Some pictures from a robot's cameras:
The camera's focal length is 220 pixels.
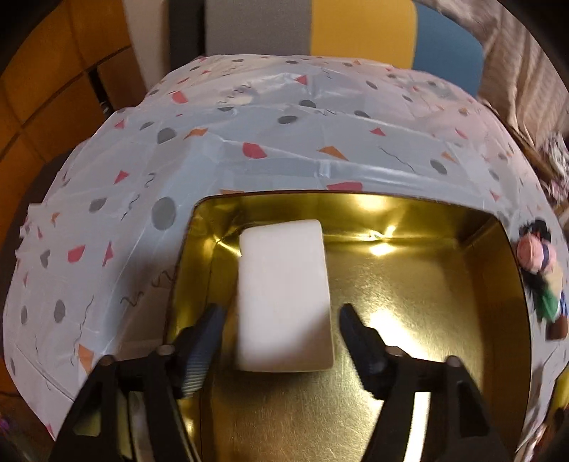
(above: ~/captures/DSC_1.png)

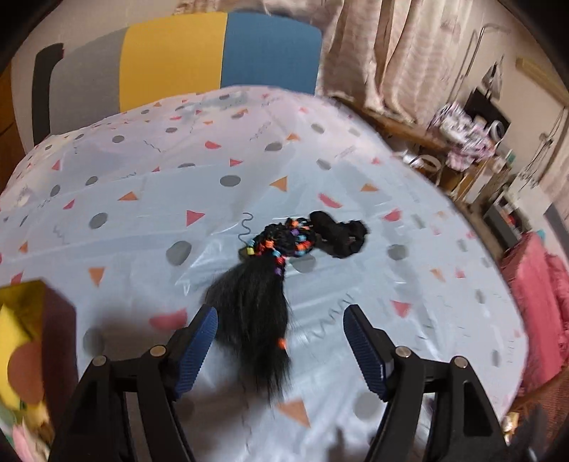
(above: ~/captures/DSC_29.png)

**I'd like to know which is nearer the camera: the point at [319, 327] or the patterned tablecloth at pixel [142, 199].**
the point at [319, 327]

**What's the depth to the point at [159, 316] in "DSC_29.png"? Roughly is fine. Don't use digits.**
seventeen centimetres

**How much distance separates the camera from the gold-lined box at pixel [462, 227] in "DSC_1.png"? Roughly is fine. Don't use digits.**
sixteen centimetres

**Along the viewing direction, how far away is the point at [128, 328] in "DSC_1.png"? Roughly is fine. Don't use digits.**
fourteen centimetres

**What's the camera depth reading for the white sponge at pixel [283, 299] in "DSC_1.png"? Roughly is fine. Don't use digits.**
thirteen centimetres

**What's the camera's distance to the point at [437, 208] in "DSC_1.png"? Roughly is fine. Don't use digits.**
fourteen centimetres

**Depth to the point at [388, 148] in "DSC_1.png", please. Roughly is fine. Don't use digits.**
twenty-four centimetres

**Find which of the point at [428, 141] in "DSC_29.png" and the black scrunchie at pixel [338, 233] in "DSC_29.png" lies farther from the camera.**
the point at [428, 141] in "DSC_29.png"

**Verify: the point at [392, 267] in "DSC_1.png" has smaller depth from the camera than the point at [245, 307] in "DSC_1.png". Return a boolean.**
false

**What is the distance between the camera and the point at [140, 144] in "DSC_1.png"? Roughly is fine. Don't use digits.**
twenty-five centimetres

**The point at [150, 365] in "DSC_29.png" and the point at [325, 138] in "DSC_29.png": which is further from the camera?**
the point at [325, 138] in "DSC_29.png"

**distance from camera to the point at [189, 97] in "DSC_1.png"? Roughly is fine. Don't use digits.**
twenty-nine centimetres

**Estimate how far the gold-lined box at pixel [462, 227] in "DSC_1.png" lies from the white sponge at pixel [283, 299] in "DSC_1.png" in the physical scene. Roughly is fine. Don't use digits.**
nineteen centimetres

